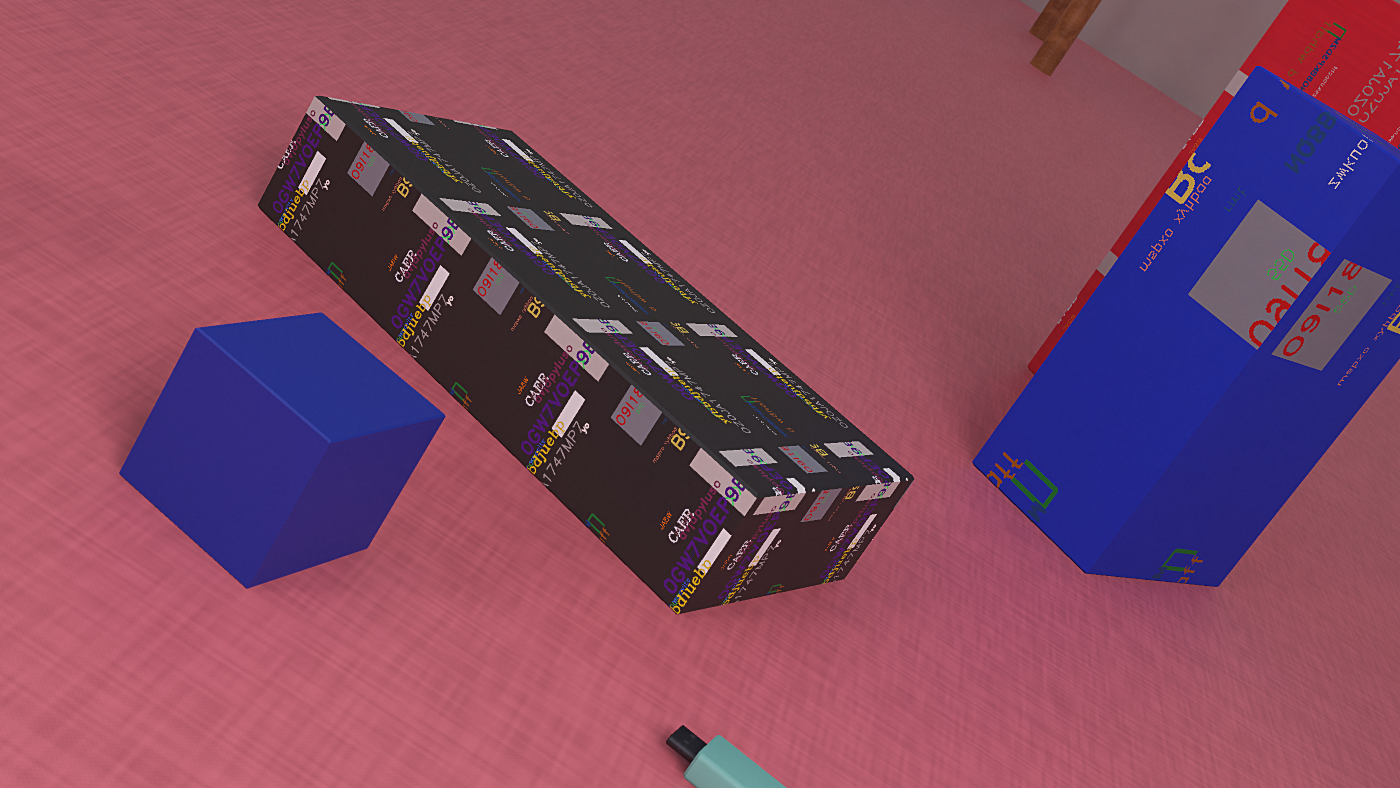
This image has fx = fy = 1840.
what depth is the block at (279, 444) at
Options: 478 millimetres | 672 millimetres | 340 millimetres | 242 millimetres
340 millimetres
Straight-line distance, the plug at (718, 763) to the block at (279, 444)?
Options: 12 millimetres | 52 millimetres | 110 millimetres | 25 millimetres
110 millimetres
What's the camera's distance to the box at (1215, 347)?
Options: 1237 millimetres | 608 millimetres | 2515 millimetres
608 millimetres
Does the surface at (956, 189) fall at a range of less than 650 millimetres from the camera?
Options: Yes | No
No
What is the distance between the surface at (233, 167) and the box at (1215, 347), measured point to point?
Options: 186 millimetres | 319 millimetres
319 millimetres
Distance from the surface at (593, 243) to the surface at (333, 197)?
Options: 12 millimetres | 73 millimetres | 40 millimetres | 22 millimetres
73 millimetres
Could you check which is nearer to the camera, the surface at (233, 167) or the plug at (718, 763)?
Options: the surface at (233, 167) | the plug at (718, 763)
the plug at (718, 763)
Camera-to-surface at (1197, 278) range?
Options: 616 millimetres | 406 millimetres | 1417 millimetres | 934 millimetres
616 millimetres
